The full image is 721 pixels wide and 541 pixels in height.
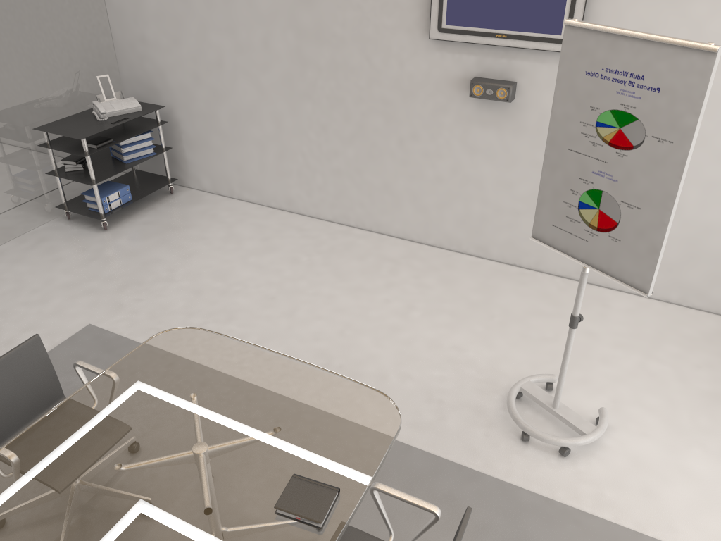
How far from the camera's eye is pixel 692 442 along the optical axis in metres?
3.39

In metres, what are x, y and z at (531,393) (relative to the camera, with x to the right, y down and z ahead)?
(0.97, 0.70, 3.57)

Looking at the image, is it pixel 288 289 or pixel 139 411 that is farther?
pixel 288 289

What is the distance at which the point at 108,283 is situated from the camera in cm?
477

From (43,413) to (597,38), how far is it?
301 cm

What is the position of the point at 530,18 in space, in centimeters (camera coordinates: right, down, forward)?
(109, -161, 400)

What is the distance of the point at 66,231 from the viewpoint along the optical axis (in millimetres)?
5487

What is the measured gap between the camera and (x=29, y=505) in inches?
86.7

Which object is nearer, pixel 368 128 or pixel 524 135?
pixel 524 135

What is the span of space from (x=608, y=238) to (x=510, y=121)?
1.85m

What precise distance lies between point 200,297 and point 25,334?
117 centimetres

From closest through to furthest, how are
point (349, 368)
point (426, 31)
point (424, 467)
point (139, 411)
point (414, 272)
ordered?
1. point (139, 411)
2. point (424, 467)
3. point (349, 368)
4. point (426, 31)
5. point (414, 272)

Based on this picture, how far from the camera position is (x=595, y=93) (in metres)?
2.65

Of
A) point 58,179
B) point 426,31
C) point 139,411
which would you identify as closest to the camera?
point 139,411

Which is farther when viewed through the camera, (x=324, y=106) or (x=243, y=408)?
(x=324, y=106)

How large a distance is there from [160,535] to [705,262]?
384 cm

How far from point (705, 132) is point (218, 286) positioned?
11.4ft

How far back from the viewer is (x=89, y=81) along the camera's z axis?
5.66m

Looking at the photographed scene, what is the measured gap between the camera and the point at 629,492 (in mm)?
3113

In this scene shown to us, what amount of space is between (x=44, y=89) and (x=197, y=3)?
58.6 inches

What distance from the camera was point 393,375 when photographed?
3863 millimetres

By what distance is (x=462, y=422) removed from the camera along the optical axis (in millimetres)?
3522

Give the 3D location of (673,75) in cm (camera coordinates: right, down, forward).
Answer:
(118, -73, 236)
